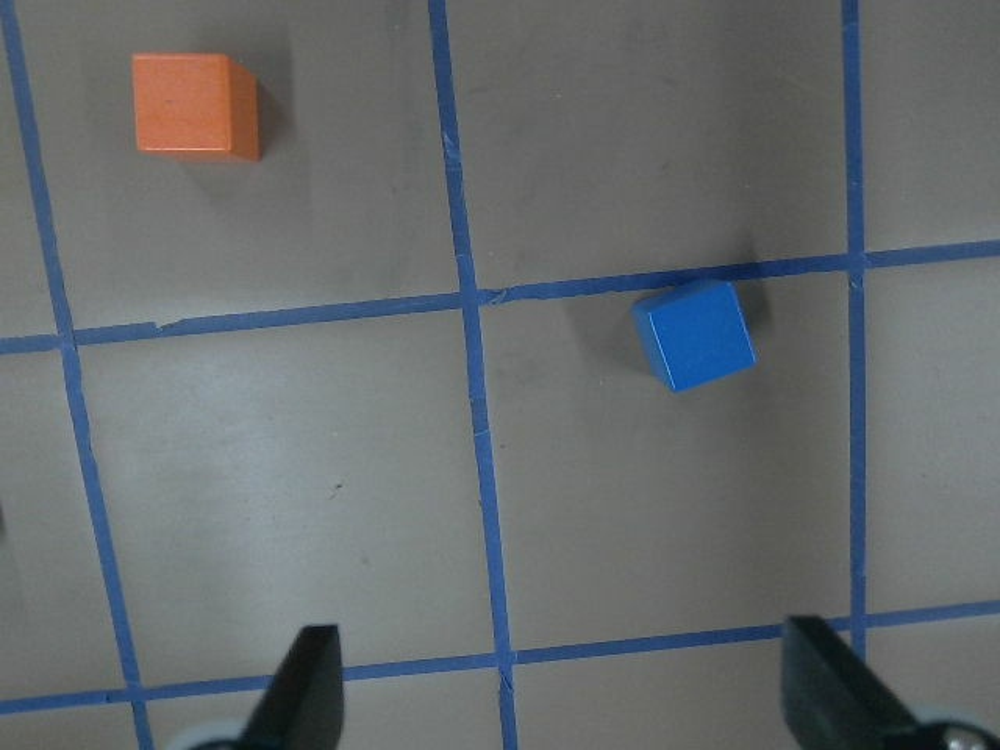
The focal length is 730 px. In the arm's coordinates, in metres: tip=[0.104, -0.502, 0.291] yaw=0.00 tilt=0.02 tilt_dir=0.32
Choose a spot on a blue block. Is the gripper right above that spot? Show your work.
Blue block: pixel (692, 327)
Going straight down, the gripper lands at: (513, 419)
Error right in the image ≈ 0.097 m
Error up in the image ≈ 0.057 m
Image right, in the arm's axes = (cos(yaw), sin(yaw)) = (cos(0.00), sin(0.00)) = (1.000, 0.000)
Image up, in the arm's axes = (-sin(yaw), cos(yaw)) = (0.000, 1.000)
Move = error right · image right + error up · image up = 0.097 · (1.000, 0.000) + 0.057 · (0.000, 1.000) = (0.097, 0.057) m
Target = tip + move = (0.104, -0.502) + (0.097, 0.057) = (0.201, -0.445) m
Length of the move = √(0.097² + 0.057²) = 0.113 m
Lined up (within 0.02 m)? 0.113 ≥ 0.02, so no
